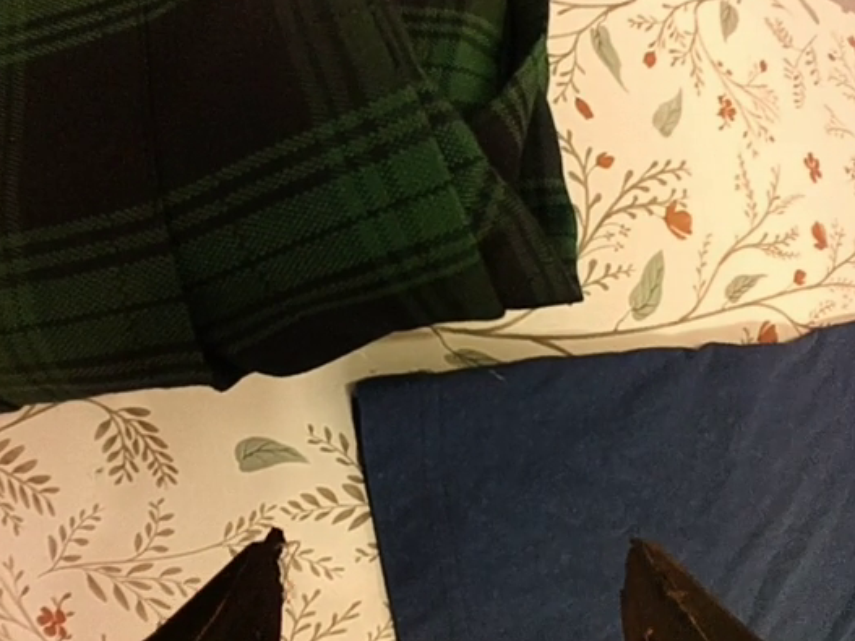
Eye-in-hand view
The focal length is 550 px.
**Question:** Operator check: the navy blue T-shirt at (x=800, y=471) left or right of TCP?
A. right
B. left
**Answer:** A. right

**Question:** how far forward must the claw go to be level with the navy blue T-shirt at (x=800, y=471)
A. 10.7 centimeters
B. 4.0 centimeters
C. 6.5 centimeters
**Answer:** A. 10.7 centimeters

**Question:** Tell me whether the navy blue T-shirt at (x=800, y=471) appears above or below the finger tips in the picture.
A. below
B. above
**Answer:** B. above

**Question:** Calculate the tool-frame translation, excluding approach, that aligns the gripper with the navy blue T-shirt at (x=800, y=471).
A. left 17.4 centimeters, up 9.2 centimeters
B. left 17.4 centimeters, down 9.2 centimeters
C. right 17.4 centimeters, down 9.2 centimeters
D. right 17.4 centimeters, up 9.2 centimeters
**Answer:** C. right 17.4 centimeters, down 9.2 centimeters

